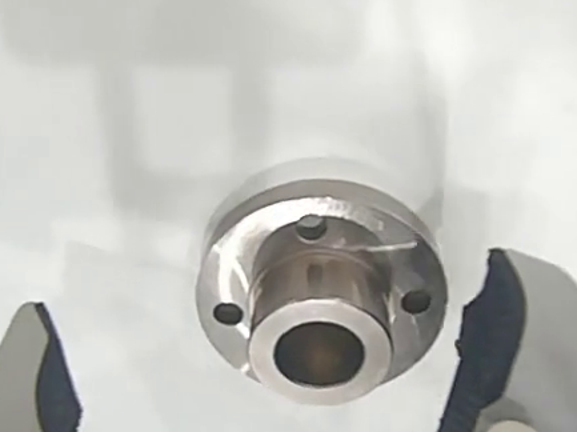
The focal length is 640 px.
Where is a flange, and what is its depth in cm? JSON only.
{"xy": [323, 304], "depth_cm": 12.4}
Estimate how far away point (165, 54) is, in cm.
11.9
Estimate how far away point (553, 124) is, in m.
0.120
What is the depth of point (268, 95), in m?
0.122
